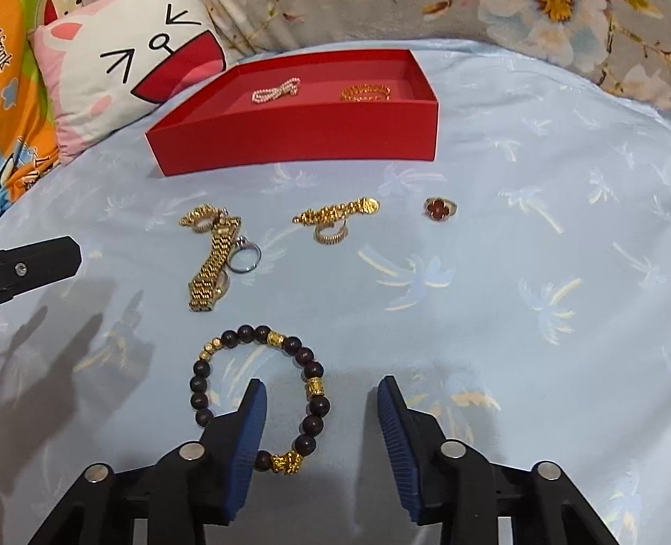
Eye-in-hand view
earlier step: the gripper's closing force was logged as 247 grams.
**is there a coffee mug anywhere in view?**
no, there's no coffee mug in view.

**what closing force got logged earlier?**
247 grams

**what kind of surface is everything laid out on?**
it's all on a light blue sheet with a leafy, floral print.

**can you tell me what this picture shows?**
a gripper reaches over a dark beaded bracelet on a patterned blue sheet, with gold-coloured jewelry, a ring with a red front and an open red box further back.

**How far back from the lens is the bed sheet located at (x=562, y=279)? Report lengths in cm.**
15.4 cm

